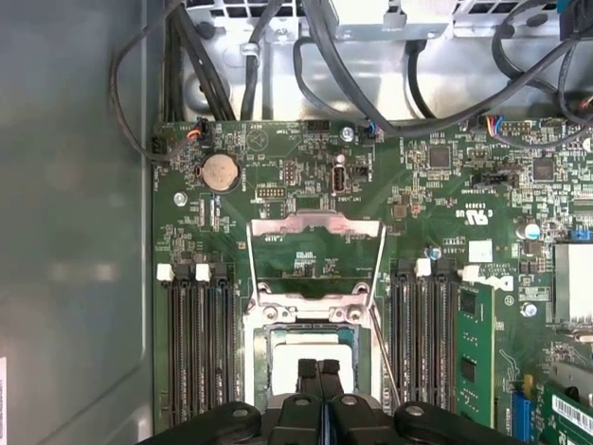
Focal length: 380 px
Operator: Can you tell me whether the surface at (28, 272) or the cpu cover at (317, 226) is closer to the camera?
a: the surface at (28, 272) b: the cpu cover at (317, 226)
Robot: a
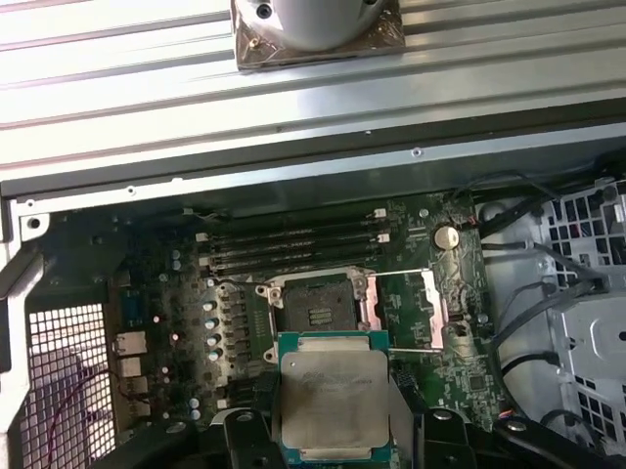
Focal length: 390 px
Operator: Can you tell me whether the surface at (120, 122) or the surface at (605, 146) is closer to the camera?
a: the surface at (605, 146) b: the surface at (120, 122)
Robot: a
